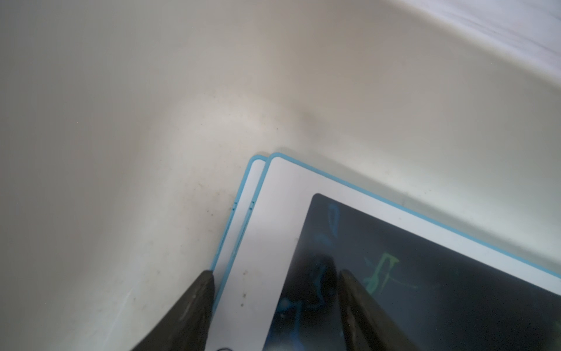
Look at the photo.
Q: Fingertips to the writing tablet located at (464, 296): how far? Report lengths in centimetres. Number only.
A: 10.4
